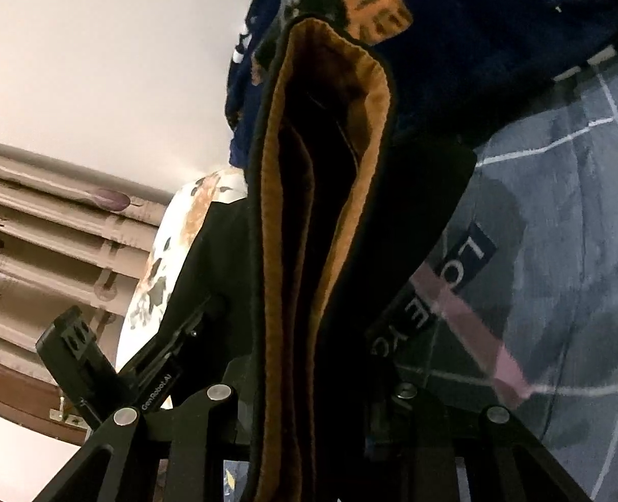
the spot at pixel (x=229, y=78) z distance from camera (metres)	0.451
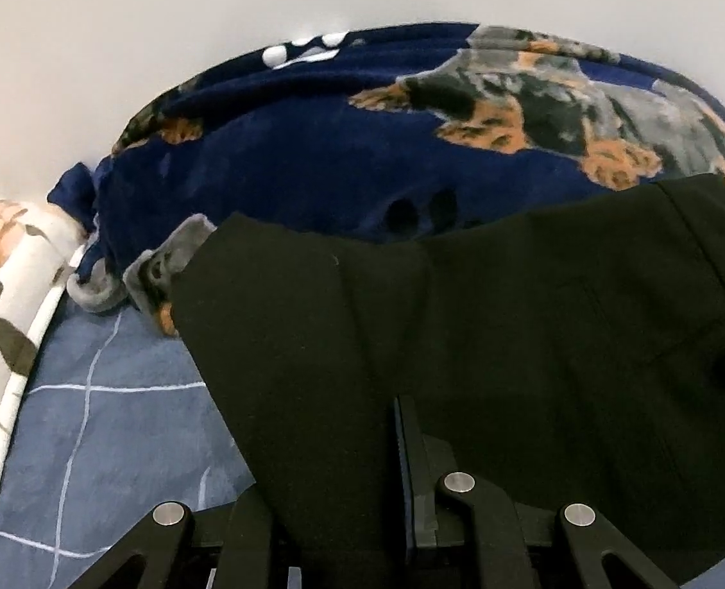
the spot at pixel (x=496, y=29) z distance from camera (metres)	0.298
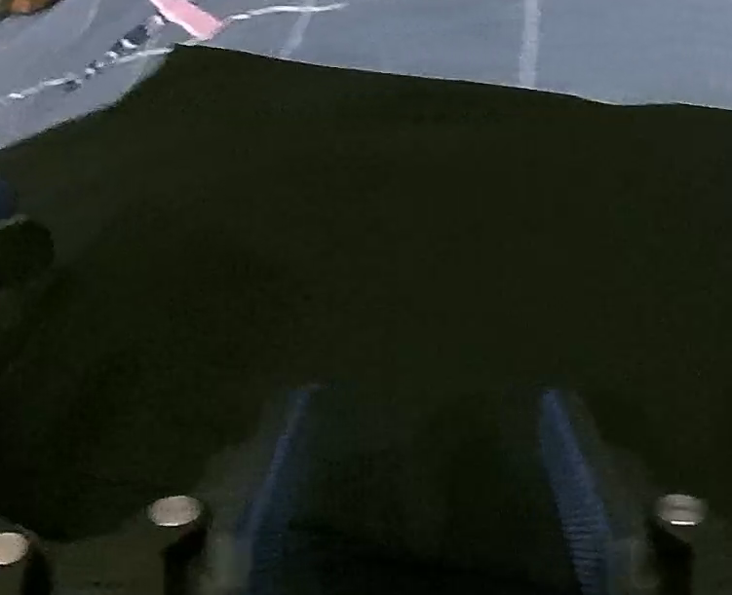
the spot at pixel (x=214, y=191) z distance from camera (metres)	0.231
